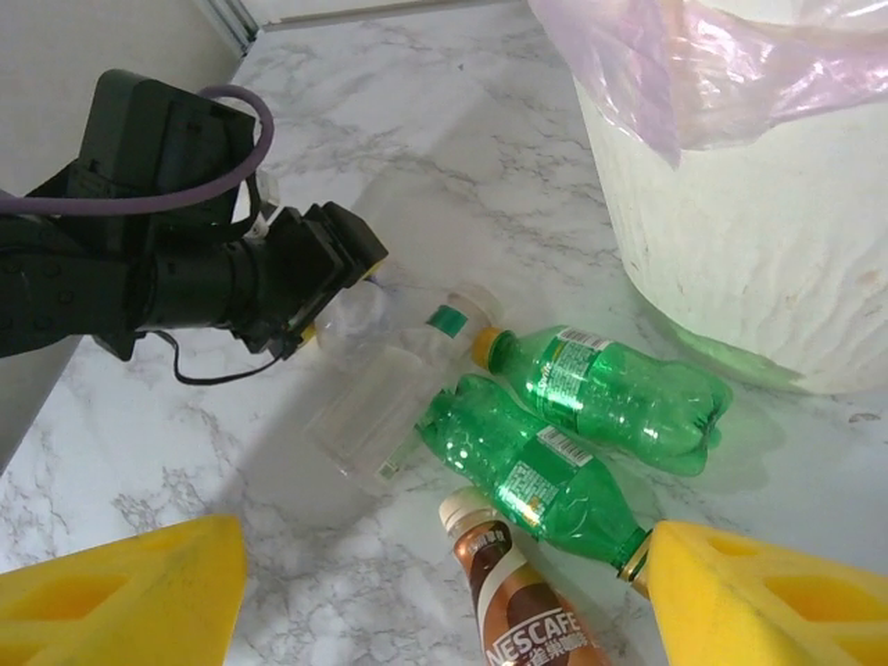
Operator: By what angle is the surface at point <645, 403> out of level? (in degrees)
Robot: Roughly 17 degrees
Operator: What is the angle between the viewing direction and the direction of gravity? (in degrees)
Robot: Roughly 33 degrees
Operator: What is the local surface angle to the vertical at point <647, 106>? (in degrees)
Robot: Roughly 2 degrees
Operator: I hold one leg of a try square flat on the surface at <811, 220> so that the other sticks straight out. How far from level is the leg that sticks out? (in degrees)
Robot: Roughly 5 degrees
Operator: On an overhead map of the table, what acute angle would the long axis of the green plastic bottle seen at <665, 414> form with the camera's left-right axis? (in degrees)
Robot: Roughly 29 degrees
